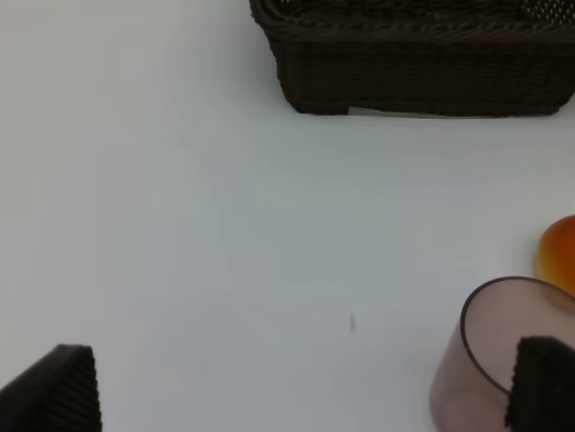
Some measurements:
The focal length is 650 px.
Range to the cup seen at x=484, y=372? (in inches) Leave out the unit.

11.6

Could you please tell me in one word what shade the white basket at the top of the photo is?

Dark

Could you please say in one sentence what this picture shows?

It shows a pale surface with a dark woven basket at the top, and a dull pinkish cup-like object and a rounded orange item at the right.

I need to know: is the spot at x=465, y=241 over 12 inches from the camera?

Yep

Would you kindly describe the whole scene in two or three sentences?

A pale, mostly empty surface fills the view, with a dark woven basket along the top edge. On the right are a dull pinkish, cup-shaped object and part of a rounded orange item. Dark gripper fingers appear in the two lower corners.

